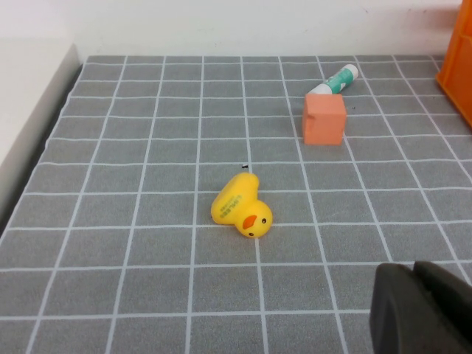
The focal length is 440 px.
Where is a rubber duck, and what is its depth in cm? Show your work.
Location: (241, 209)
Edge pixels: (221, 192), (271, 214)
Apparent span = sqrt((271 - 221)^2 + (214 - 192)^2) = 55 px
Physical span ≈ 4.3 cm
Distance = focal length * physical span / apparent span = 440 * 4.3 / 55 = 34.4 cm
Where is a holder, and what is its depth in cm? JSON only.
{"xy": [461, 62], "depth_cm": 48.2}
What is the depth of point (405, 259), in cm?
33.7
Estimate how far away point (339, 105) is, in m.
0.430
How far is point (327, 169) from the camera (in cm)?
41.5
